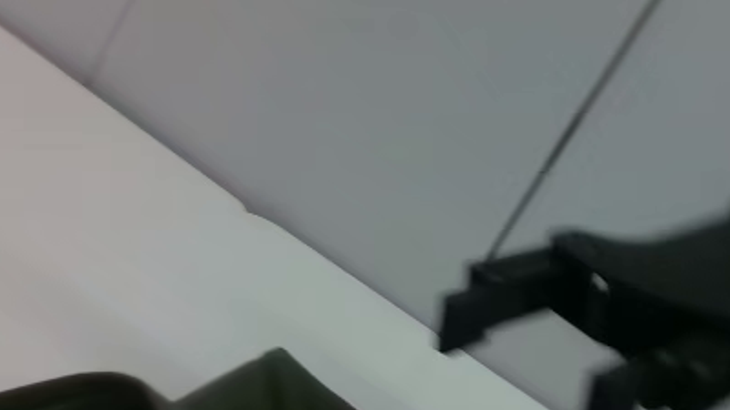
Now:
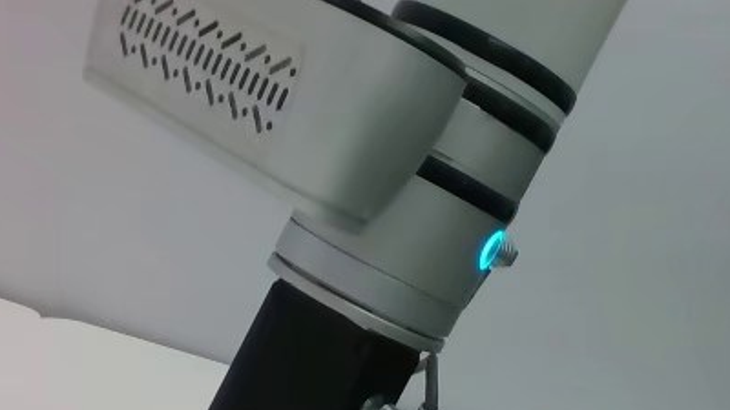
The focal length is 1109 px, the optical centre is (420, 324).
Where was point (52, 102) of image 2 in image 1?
[320, 12]
